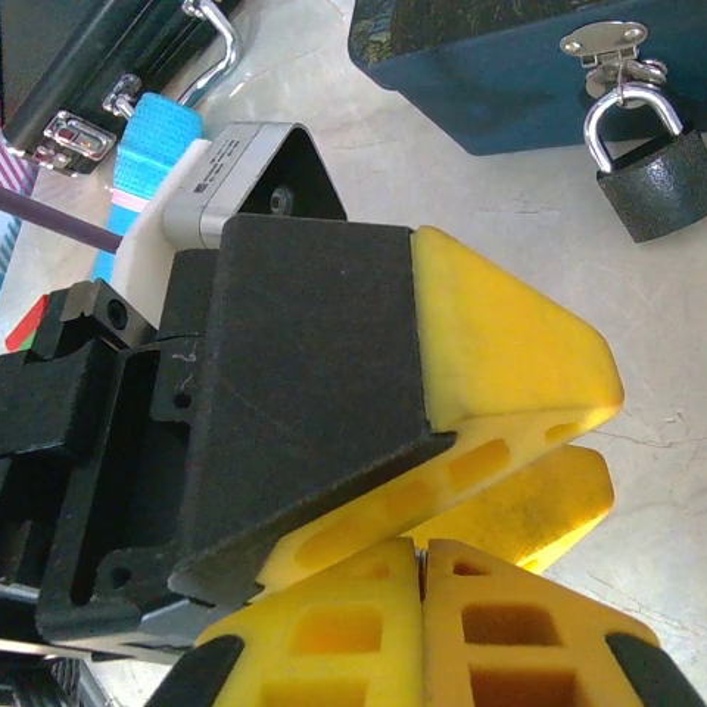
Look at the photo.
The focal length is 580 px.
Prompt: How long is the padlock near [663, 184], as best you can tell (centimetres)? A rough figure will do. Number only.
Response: 5

